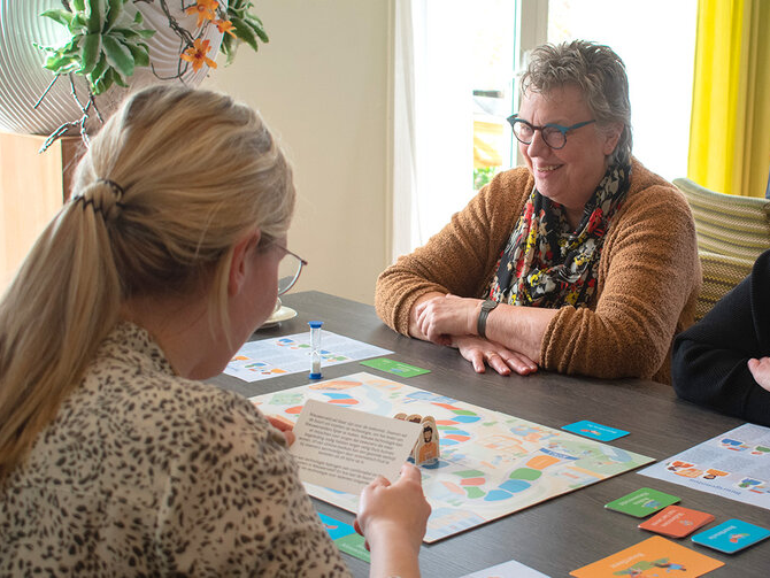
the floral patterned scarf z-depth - 257 cm
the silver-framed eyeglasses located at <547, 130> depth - 249 cm
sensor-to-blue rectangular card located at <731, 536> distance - 161 cm
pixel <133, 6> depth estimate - 232 cm
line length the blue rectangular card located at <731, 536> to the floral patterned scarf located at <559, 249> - 103 cm
